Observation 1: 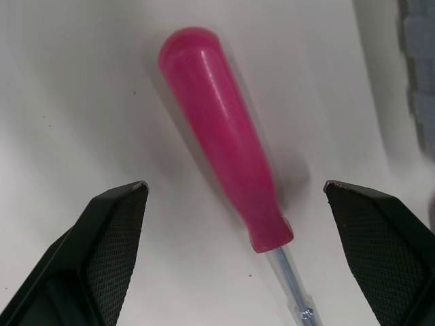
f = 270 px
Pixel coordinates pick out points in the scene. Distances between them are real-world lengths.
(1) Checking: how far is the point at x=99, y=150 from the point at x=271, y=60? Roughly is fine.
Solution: That's roughly 3 inches.
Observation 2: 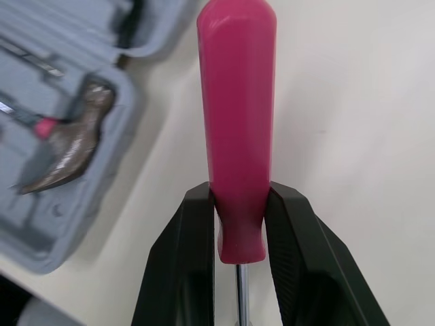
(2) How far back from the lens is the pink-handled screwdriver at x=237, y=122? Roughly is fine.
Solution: Estimated at 3 inches.
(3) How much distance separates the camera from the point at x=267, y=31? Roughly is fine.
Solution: Looks like 3 inches.
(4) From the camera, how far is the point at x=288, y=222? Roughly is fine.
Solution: Depth: 3 inches.
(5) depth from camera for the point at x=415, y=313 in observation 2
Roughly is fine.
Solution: It's 5 inches away.
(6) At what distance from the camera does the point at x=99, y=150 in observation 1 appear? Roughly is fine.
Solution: The depth is 4 inches.
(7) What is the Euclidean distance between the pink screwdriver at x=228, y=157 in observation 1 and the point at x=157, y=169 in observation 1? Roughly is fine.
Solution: They're about 1 inch apart.
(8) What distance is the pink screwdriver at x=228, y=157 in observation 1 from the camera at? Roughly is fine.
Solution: Around 3 inches.
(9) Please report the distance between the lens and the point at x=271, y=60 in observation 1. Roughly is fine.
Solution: The depth is 3 inches.
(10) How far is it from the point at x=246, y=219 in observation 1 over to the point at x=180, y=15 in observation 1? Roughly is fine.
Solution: Best guess: 3 inches.
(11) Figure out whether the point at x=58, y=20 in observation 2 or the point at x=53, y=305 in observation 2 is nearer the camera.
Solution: The closer one is the point at x=58, y=20 in observation 2.
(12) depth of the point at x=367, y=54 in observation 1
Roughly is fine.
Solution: 3 inches.
